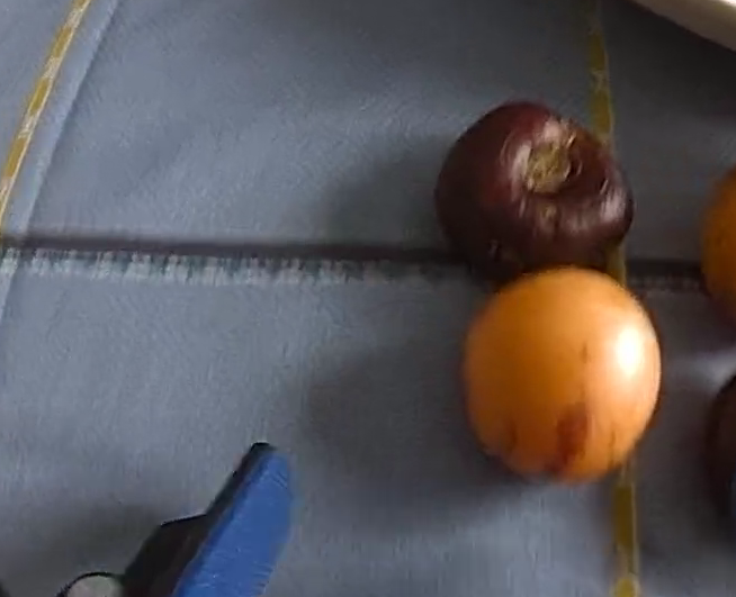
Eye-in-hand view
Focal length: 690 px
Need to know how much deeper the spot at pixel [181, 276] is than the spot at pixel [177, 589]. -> 75 millimeters
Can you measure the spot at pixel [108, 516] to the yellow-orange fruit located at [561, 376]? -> 98 millimeters
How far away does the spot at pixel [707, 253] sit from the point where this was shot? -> 135 millimeters
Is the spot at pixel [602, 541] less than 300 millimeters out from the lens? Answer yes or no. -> yes
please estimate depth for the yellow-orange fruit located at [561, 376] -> 116 millimeters
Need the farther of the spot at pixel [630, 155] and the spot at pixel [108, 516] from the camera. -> the spot at pixel [630, 155]
